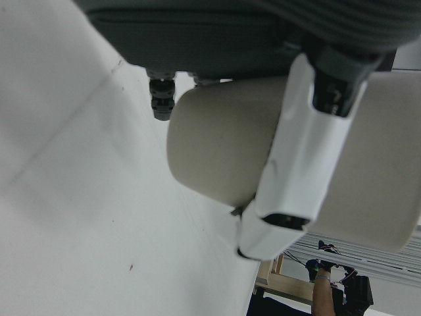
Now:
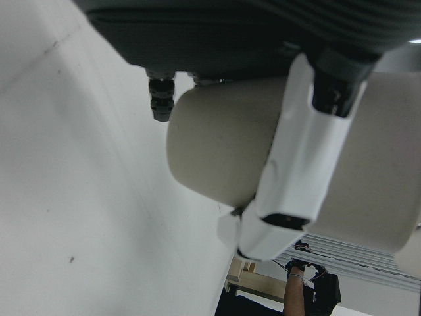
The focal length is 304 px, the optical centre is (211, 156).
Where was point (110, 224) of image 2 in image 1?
[161, 231]
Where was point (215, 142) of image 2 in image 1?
moved
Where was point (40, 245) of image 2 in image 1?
[107, 254]
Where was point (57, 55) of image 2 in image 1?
[120, 72]
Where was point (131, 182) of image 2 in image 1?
[178, 190]
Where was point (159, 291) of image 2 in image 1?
[201, 295]
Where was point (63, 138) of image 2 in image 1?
[125, 151]
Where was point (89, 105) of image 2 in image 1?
[145, 117]
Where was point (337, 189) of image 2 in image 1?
moved
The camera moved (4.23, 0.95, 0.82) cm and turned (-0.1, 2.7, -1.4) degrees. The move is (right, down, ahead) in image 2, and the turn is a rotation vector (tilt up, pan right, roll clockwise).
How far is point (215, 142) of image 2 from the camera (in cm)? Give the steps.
In image 1: it moved, so can't triangulate
Depth ≈ 10.7 cm
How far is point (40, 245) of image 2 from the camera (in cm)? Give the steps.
In image 1: (107, 254)
Lens distortion: small
Without the rotation = (107, 254) rotated by (0.1, -2.7, 1.4) degrees = (88, 252)
Disparity in x = 88 - 40 = 48 px
Pixels from centre = 88 - 211 = -123 px
Depth = (focal length * move right - pixels from centre * move ahead) / disparity = (304 * 4.23 - (-123) * 0.82) / 48 = (1285.92 - (-100.86)) / 48 = 1386.78 / 48 = 28.9 cm
